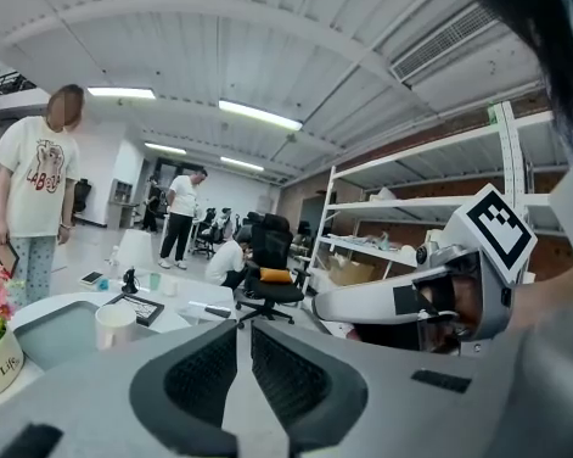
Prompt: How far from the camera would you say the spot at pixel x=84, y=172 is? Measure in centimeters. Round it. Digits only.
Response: 263

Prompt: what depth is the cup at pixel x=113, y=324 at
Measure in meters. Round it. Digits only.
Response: 0.22

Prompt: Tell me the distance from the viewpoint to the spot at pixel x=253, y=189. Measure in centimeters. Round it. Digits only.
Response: 545

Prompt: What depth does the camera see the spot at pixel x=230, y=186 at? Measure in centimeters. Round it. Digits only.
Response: 523

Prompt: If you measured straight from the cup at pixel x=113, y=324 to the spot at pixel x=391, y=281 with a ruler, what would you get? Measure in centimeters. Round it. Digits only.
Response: 41

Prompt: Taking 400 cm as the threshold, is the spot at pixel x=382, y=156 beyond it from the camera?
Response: no

